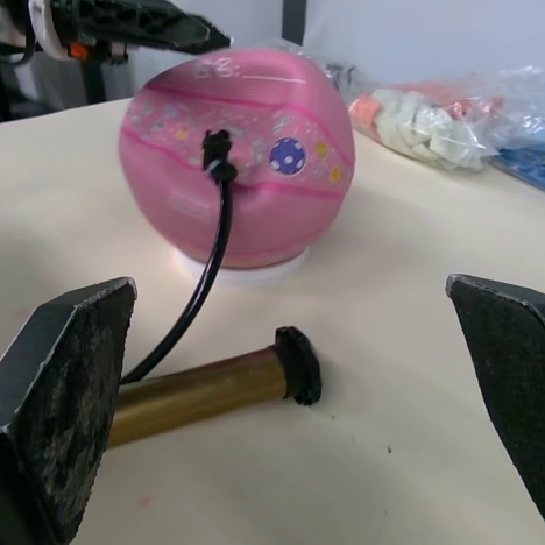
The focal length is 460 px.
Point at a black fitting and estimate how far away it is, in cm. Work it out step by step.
Location: (292, 347)
Opposite edges: (289, 327), (307, 404)
Size in the image = √((307 − 289)² + (404 − 327)²) = 79 px
Physical size ≈ 4.3 cm
Distance = focal length × physical size / size in the image = 460 × 4.3 / 79 = 25.0 cm
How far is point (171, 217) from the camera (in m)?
0.320
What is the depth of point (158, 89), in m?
0.337
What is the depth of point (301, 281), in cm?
35.6
